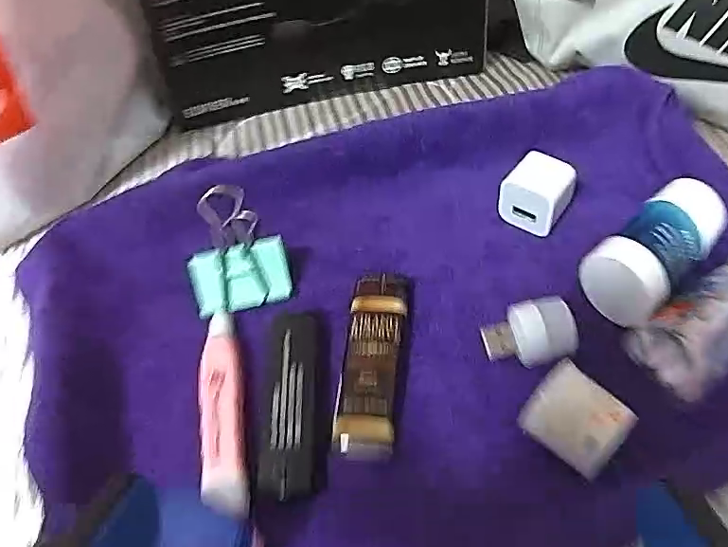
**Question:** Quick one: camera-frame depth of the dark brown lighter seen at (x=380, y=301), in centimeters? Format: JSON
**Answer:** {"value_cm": 23.8}

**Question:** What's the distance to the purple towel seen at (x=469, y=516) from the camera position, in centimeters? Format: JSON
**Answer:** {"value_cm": 19.4}

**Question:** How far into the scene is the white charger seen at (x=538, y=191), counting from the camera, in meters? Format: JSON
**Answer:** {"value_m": 0.255}

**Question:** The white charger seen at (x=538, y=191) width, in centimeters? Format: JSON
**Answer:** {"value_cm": 3.1}

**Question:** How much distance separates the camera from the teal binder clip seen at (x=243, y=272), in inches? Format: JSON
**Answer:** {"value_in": 9.8}

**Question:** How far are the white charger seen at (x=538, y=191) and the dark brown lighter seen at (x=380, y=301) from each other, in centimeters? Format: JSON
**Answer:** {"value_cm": 8.9}

